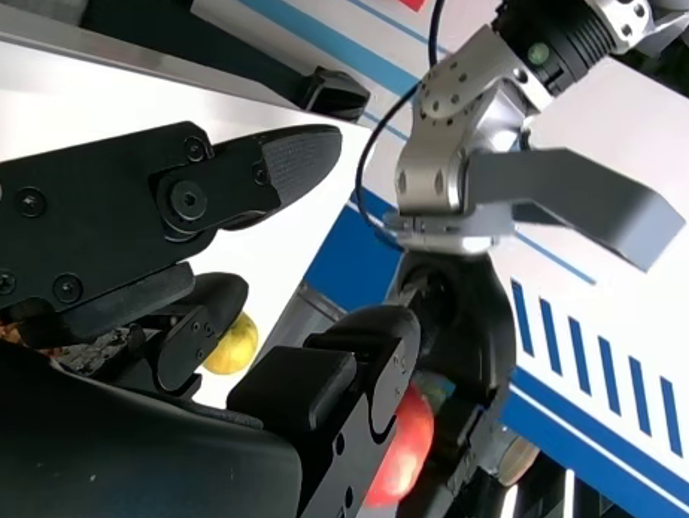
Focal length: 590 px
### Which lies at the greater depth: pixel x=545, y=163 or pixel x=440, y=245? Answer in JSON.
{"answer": "pixel x=440, y=245"}

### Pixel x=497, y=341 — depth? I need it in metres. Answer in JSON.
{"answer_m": 0.352}

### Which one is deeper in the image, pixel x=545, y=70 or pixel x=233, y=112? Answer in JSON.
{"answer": "pixel x=233, y=112"}

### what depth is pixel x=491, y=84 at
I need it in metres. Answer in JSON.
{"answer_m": 0.327}

